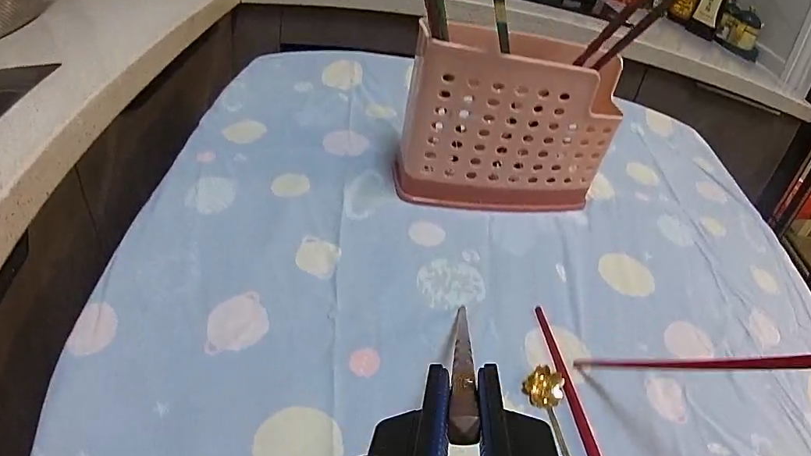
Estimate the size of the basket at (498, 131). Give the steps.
Physical span ≈ 15.7 cm
Edge pixels: (497, 209), (526, 34)
Span in the image = √((526 − 497)² + (209 − 34)²) = 177 px
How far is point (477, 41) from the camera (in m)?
0.371
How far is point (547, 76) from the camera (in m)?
0.339
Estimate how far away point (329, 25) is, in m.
0.762
